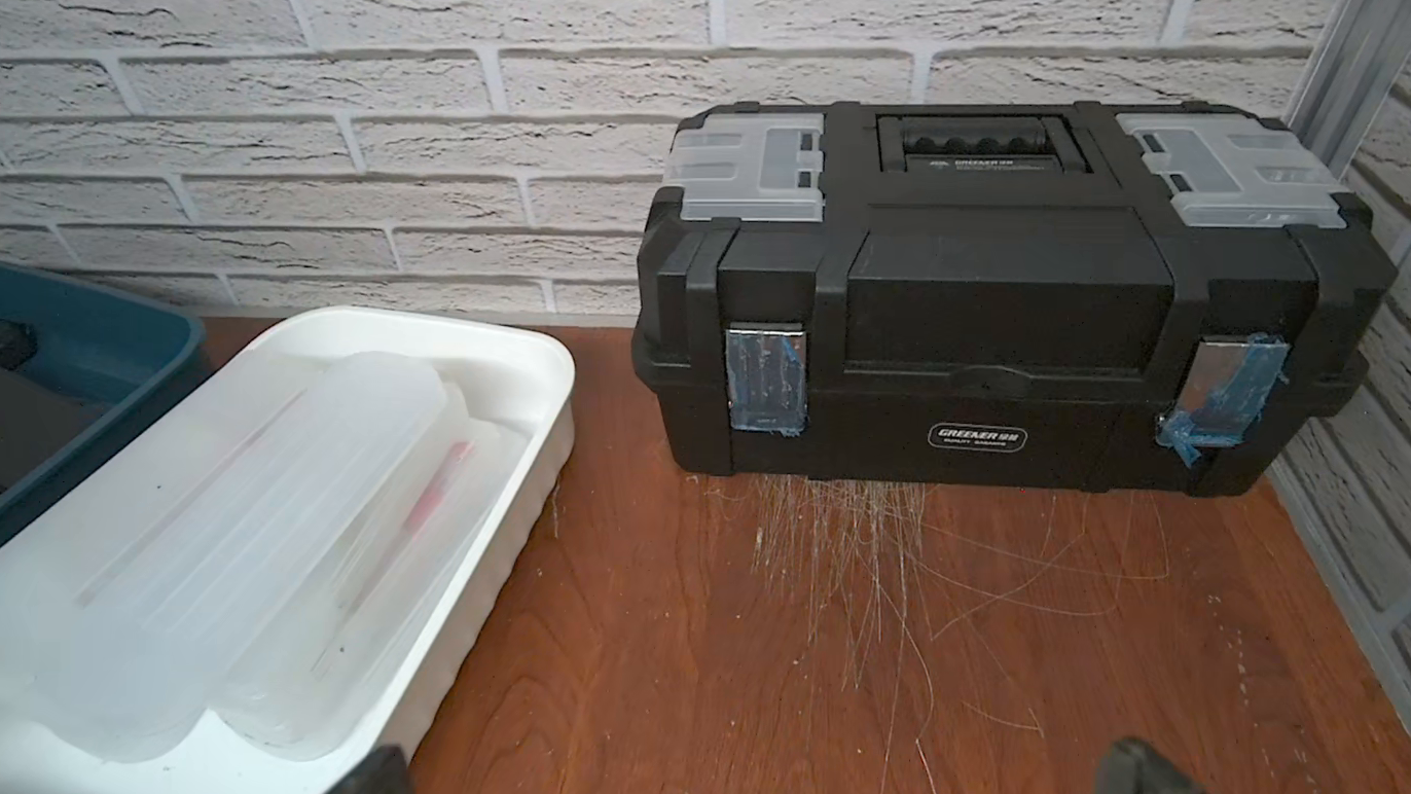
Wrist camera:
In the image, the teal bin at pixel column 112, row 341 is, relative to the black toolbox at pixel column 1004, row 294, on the left.
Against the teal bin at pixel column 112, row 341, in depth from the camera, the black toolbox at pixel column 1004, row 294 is closer.
